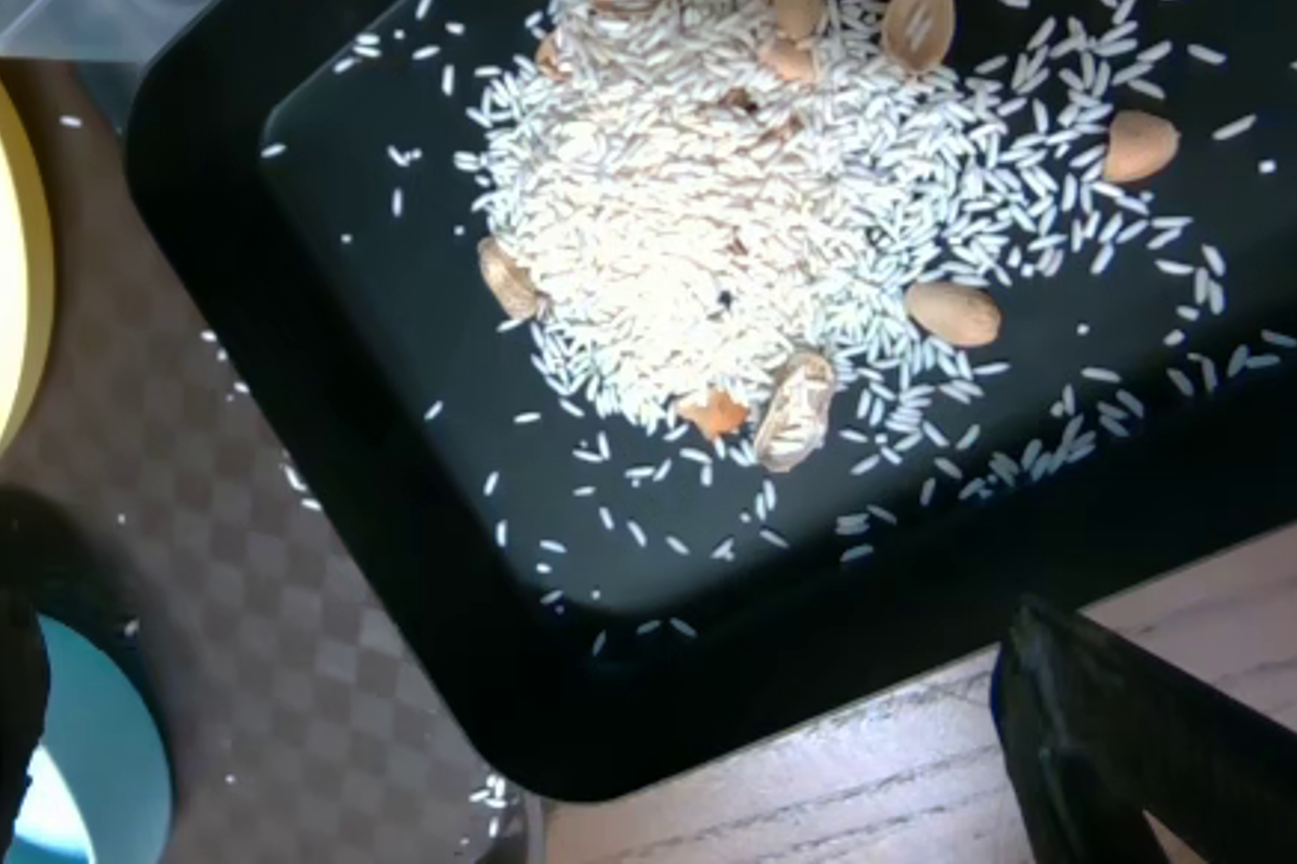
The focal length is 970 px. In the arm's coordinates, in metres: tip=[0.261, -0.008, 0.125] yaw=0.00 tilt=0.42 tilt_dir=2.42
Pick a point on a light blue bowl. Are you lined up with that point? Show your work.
Light blue bowl: at (96, 806)
Going straight down, the gripper lands at: (697, 395)
Offset right in the image ≈ -0.157 m
Offset up in the image ≈ -0.124 m
Image right, in the arm's axes = (cos(yaw), sin(yaw)) = (cos(0.00), sin(0.00)) = (1.000, 0.000)
Image up, in the arm's axes = (-sin(yaw), cos(yaw)) = (0.000, 1.000)
Move = offset right × image right + offset up × image up = -0.157 × (1.000, 0.000) + (-0.124) × (0.000, 1.000) = (-0.157, -0.124) m
Target = tip + move = (0.261, -0.008) + (-0.157, -0.124) = (0.104, -0.132) m
Length of the move = √((-0.157)² + (-0.124)²) = 0.200 m
Lined up (within 0.02 m)? 0.200 ≥ 0.02, so no
